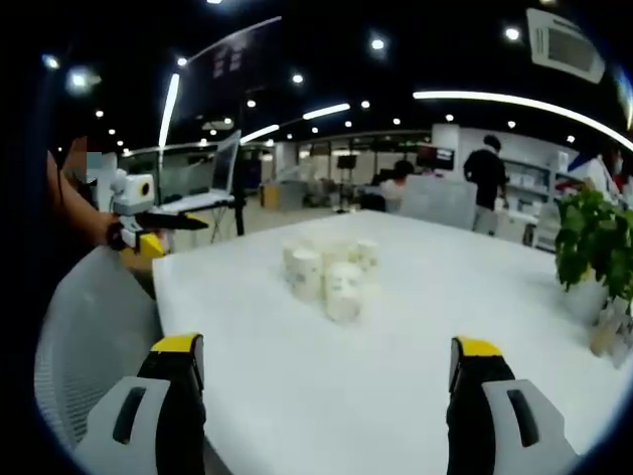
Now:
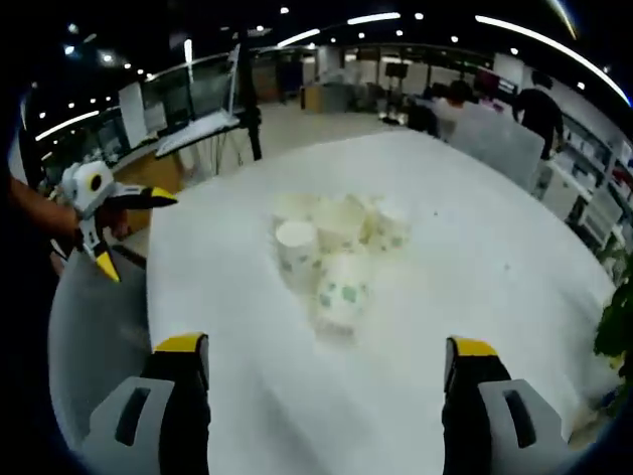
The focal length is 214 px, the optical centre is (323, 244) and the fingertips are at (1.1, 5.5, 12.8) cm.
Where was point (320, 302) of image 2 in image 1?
[332, 290]
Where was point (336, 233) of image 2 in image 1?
[333, 254]
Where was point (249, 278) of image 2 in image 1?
[263, 297]
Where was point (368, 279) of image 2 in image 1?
[360, 283]
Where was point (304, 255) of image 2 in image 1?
[313, 267]
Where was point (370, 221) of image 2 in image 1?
[353, 252]
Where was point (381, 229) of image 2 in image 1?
[362, 255]
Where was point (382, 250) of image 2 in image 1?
[363, 270]
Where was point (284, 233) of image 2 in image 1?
[297, 254]
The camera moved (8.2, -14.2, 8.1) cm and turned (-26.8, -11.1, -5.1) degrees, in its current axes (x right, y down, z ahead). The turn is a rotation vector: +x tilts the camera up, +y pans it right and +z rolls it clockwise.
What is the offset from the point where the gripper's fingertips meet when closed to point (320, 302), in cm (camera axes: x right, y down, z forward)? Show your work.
Match in image 1: (332, 290)
Lens distortion: small
Corrected for the turn = (332, 290) rotated by (26.8, 11.1, 5.1) degrees = (376, 190)
Disparity in y = 190 − 302 = -112 px
Pixels from centre = 190 − 244 = -54 px
Depth = (focal length × move down − pixels from centre × move ahead) / disparity = (214 × (-14.2) − (-54) × 8.1) / (-112) = (-3038.8 − (-437.4)) / (-112) = -2601.4 / (-112) = 23.2 cm
Right of the camera = (x − centre x) × depth / focal length = (320 − 323) × 23.2 / 214 = -0.3 cm
Down from the camera = (y − centre y) × depth / focal length = (302 − 244) × 23.2 / 214 = 6.3 cm
From the fingertips = (right, down, depth) − fingertips = (-0.3, 6.3, 23.2) − (1.1, 5.5, 12.8) = (-1.4, 0.8, 10.4) cm
Is that point where the fingertips would close? no
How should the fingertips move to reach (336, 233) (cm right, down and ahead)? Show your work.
Match in image 1: (333, 254)
Lens distortion: small
Corrected for the turn = (333, 254) rotated by (26.8, 11.1, 5.1) degrees = (383, 150)
Disparity in y = 150 − 233 = -83 px
Pixels from centre = 150 − 244 = -94 px
Depth = (focal length × move down − pixels from centre × move ahead) / disparity = (214 × (-14.2) − (-94) × 8.1) / (-83) = (-3038.8 − (-761.4)) / (-83) = -2277.4 / (-83) = 27.4 cm
Right of the camera = (x − centre x) × depth / focal length = (336 − 323) × 27.4 / 214 = 1.7 cm
Down from the camera = (y − centre y) × depth / focal length = (233 − 244) × 27.4 / 214 = -1.4 cm
From the fingertips = (right, down, depth) − fingertips = (1.7, -1.4, 27.4) − (1.1, 5.5, 12.8) = (0.6, -6.9, 14.6) cm
Is that point where the fingertips would close? no
